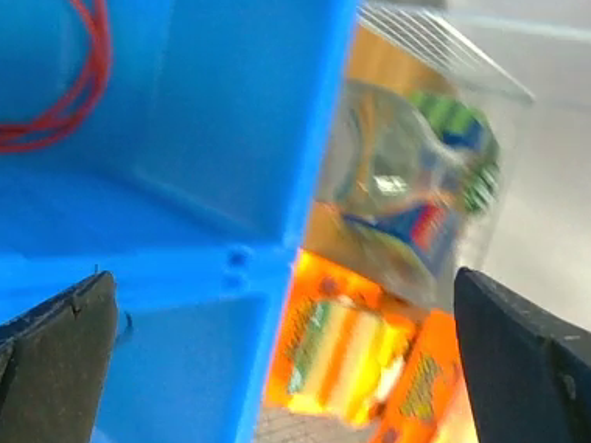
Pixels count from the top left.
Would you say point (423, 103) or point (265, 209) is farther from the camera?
Point (423, 103).

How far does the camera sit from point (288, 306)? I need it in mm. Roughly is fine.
417 mm.

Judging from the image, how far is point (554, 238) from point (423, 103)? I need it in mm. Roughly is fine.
179 mm.

